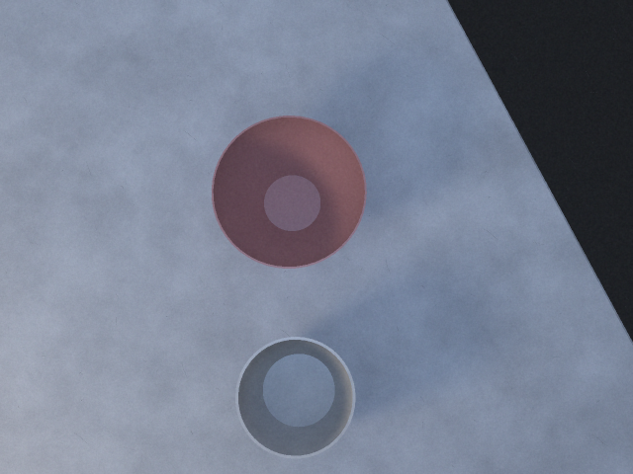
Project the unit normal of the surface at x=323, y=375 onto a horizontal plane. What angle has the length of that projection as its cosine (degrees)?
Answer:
roughly 89°
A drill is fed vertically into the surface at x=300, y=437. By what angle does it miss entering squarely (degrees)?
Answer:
roughly 73°
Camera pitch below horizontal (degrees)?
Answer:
roughly 83°
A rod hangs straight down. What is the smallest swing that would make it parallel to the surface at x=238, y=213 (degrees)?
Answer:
roughly 33°
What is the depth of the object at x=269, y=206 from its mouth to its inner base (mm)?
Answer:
roughly 58 millimeters
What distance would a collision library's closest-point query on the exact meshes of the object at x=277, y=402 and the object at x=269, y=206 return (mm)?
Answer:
roughly 51 millimeters
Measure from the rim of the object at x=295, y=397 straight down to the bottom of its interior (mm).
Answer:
roughly 68 millimeters
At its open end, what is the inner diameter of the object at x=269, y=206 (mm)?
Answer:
roughly 115 millimeters
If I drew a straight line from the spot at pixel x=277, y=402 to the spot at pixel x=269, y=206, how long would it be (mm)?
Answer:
roughly 159 millimeters
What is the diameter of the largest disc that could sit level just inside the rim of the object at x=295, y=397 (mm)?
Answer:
roughly 83 millimeters
